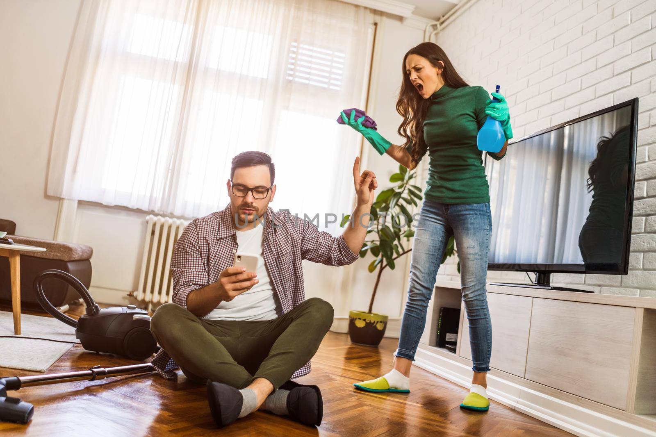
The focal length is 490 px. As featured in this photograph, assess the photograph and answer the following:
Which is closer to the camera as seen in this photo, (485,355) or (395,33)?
(485,355)

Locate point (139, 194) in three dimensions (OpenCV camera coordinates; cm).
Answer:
(-138, -18, 358)

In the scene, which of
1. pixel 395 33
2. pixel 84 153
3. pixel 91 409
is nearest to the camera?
pixel 91 409

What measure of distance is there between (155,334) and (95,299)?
2478 mm

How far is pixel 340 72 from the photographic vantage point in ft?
13.1

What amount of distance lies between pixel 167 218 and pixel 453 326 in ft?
7.04

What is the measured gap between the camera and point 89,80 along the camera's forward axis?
3.59 metres

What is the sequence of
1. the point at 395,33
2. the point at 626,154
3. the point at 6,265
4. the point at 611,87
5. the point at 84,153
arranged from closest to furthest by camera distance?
the point at 626,154, the point at 611,87, the point at 6,265, the point at 84,153, the point at 395,33

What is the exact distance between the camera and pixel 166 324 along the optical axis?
1.29 m

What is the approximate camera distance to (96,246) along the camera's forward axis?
141 inches

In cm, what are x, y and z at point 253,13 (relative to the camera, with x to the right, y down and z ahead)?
(-58, -161, 385)

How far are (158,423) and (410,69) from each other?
149cm

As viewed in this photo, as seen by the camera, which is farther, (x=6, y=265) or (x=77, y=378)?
(x=6, y=265)

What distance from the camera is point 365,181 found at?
1483 mm

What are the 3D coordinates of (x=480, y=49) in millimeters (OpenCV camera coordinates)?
(1102, -1224, 3541)

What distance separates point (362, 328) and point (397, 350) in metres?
1.45

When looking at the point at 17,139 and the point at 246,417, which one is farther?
the point at 17,139

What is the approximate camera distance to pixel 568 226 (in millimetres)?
2004

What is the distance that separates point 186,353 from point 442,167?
46.1 inches

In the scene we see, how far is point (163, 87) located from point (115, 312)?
7.44 ft

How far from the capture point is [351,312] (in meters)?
3.42

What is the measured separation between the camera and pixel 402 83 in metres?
2.00

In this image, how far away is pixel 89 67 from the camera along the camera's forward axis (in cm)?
359
